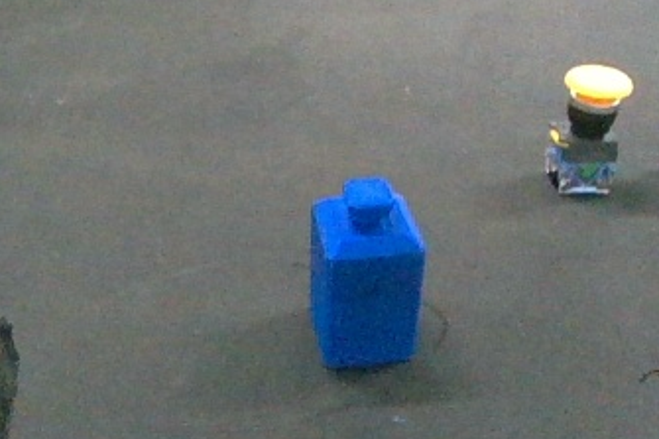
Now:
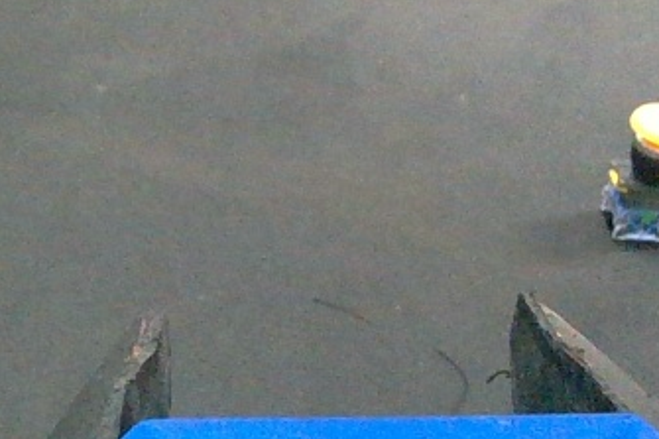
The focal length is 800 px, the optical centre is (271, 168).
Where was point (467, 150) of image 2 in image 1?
[417, 132]
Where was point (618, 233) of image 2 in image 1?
[564, 188]
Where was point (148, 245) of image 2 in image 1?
[126, 230]
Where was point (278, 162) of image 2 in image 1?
[242, 153]
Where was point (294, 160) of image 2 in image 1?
[256, 150]
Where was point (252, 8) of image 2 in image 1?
[198, 28]
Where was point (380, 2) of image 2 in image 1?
[319, 17]
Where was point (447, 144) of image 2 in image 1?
[398, 128]
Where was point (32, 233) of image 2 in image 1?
[10, 228]
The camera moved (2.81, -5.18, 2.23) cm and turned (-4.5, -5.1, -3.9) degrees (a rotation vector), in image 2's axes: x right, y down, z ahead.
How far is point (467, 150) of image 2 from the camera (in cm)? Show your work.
In image 1: (417, 132)
Lens distortion: small
Corrected for the turn = (417, 132) rotated by (4.5, 5.1, 3.9) degrees = (498, 80)
Shift in y = 80 − 150 = -70 px
Pixels from centre = 80 − 168 = -88 px
Depth = (focal length × move down − pixels from centre × move ahead) ÷ shift = (800 × (-5.18) − (-88) × 2.23) ÷ (-70) = (-4144 − (-196.24)) ÷ (-70) = -3947.76 ÷ (-70) = 56.4 cm
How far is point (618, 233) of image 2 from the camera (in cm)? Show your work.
In image 1: (564, 188)
Lens distortion: small
Corrected for the turn = (564, 188) rotated by (4.5, 5.1, 3.9) degrees = (648, 148)
Shift in y = 148 − 233 = -85 px
Pixels from centre = 148 − 168 = -20 px
Depth = (focal length × move down − pixels from centre × move ahead) ÷ shift = (800 × (-5.18) − (-20) × 2.23) ÷ (-85) = (-4144 − (-44.6)) ÷ (-85) = -4099.4 ÷ (-85) = 48.2 cm
